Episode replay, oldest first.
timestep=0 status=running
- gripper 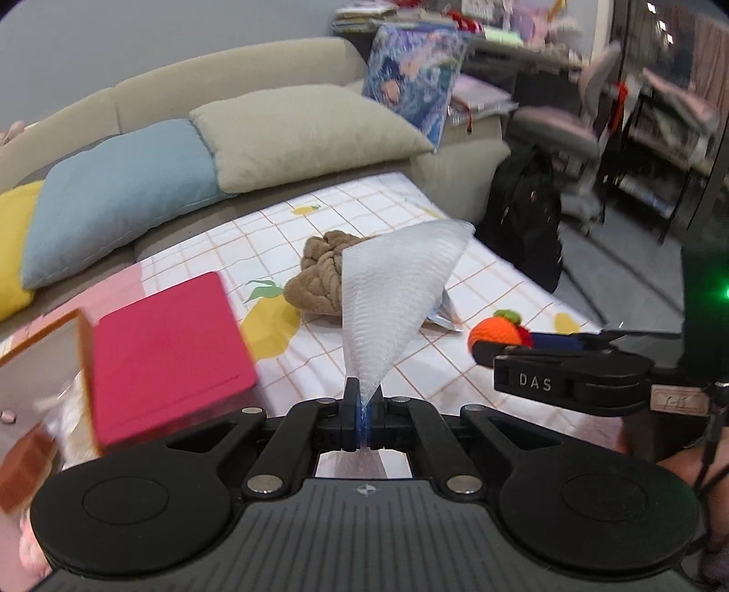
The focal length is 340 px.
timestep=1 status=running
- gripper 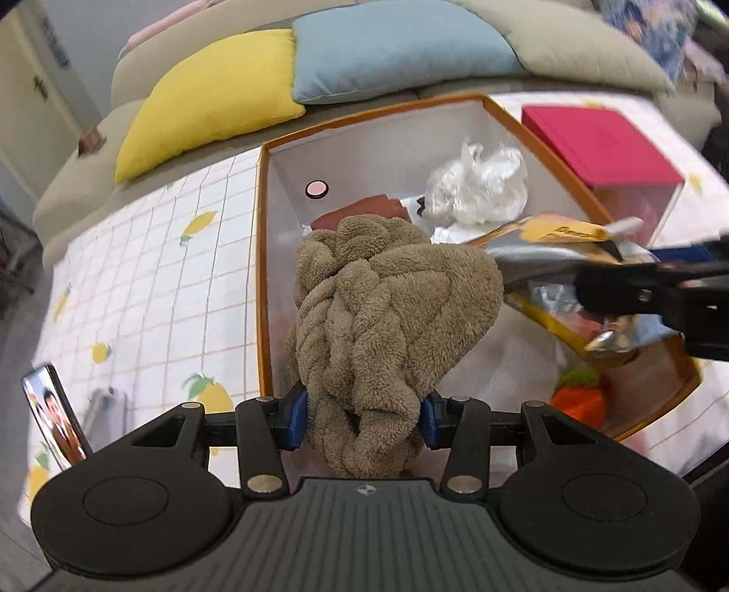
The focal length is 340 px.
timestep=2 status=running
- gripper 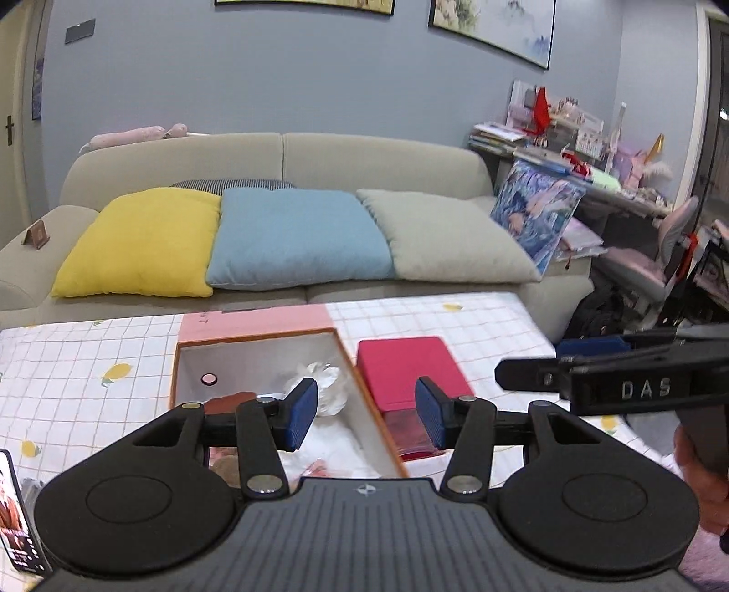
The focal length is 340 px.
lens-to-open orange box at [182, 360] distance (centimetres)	39
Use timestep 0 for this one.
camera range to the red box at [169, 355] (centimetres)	19
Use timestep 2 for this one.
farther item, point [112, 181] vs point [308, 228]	point [112, 181]
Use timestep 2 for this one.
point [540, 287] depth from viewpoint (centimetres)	98
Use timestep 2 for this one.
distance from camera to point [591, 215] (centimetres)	163
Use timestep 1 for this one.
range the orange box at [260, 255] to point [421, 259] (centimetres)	11
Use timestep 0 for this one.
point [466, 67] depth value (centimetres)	105
